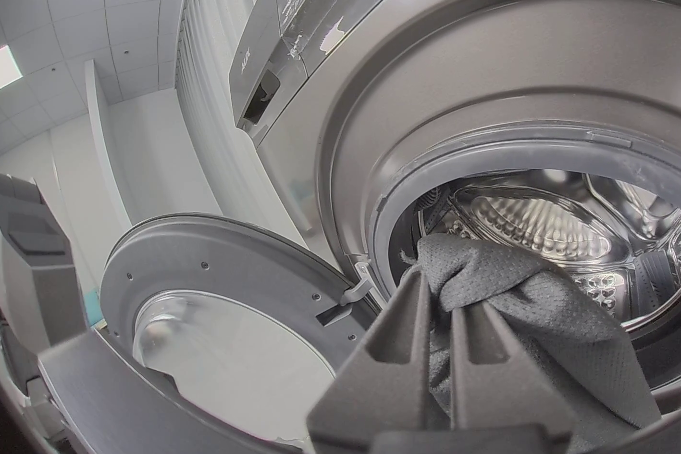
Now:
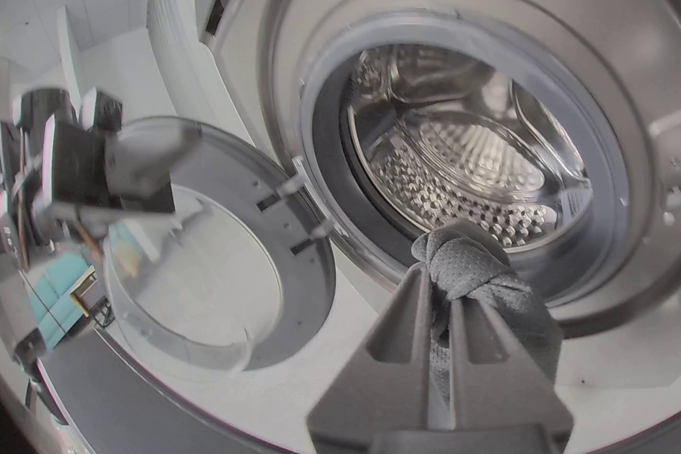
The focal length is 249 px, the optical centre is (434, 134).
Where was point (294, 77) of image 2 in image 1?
[368, 186]
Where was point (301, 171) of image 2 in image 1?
[365, 277]
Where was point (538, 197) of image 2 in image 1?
[605, 263]
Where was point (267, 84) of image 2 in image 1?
[327, 188]
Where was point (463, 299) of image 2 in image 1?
on the gripper
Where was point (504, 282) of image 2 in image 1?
on the gripper
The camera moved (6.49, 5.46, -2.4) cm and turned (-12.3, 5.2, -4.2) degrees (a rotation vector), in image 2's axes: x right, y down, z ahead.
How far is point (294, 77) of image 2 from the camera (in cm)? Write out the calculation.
Match in image 1: (368, 186)
Lens distortion: too large to triangulate
Depth ≈ 23.7 cm
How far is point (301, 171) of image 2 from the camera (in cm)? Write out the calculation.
Match in image 1: (365, 277)
Lens distortion: too large to triangulate
Depth ≈ 32.0 cm
